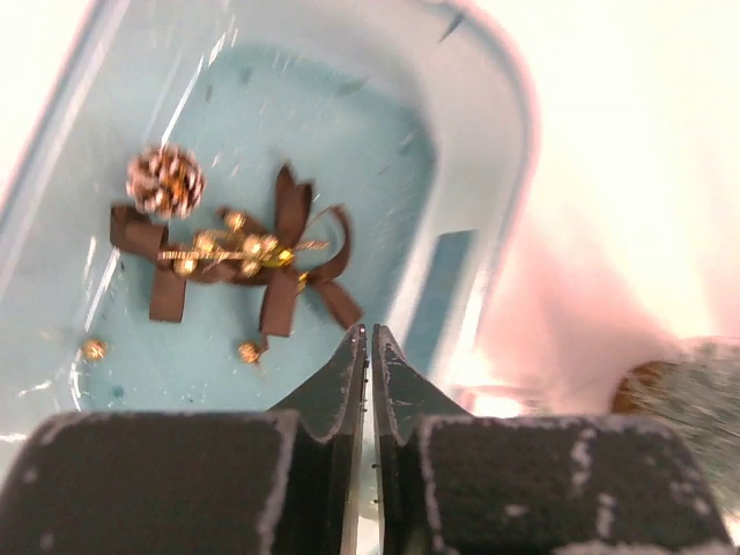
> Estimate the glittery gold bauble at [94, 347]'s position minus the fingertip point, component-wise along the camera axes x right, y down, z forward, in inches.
[-7.1, 1.0, 5.6]
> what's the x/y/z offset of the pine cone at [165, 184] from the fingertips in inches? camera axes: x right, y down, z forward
[-4.9, -3.0, 4.9]
